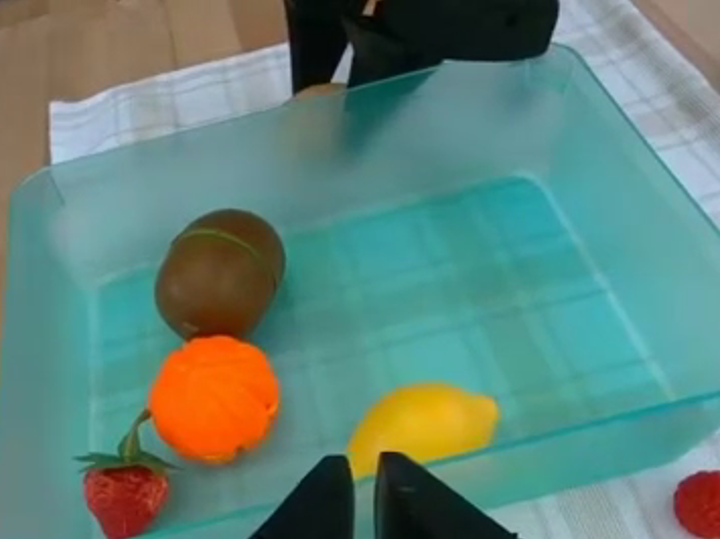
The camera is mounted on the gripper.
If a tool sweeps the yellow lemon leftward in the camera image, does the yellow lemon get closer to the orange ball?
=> yes
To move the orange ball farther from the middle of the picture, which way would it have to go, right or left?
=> left
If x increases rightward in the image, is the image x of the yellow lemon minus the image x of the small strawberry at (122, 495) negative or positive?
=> positive
